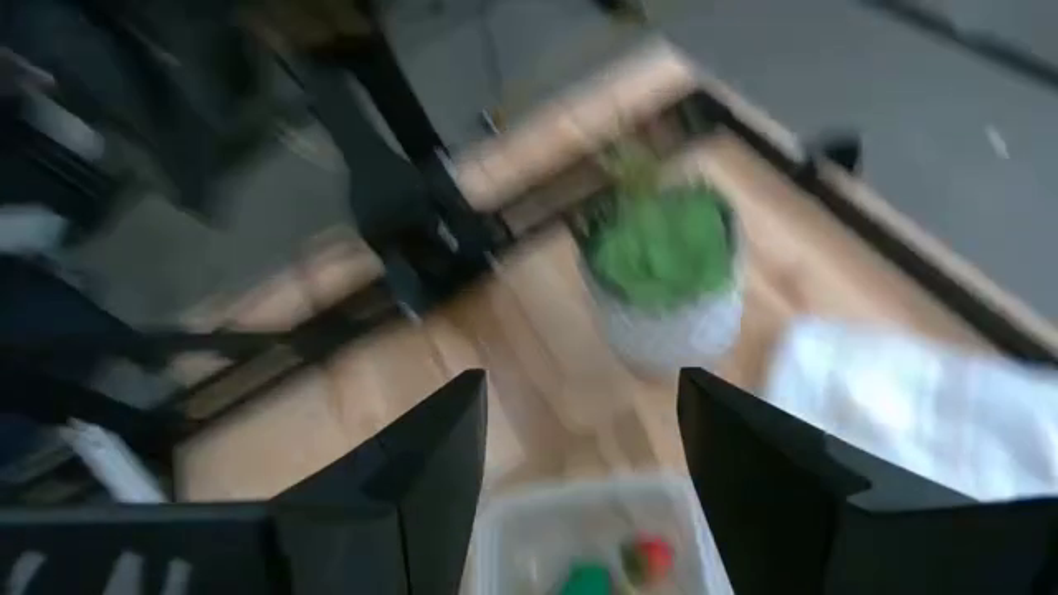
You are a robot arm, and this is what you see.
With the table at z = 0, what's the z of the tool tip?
370 mm
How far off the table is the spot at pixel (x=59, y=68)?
394 mm
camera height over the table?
472 mm
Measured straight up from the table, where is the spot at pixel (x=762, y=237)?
0 mm
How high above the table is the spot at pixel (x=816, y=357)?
25 mm
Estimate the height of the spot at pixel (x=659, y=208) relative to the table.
159 mm
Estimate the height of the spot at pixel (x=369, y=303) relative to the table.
16 mm
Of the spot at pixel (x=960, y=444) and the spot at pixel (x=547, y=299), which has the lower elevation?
The spot at pixel (x=547, y=299)
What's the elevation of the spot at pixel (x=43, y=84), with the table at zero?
391 mm
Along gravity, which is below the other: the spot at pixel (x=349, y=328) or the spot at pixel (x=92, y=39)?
The spot at pixel (x=349, y=328)
